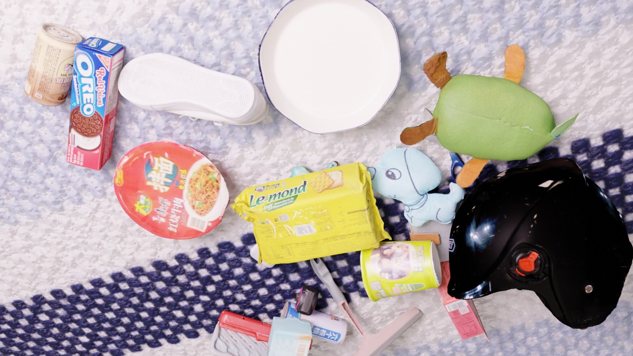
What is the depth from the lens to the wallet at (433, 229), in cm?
82.6
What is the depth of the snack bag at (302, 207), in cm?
77.5
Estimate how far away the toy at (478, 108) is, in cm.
69.1
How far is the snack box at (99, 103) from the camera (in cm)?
72.6
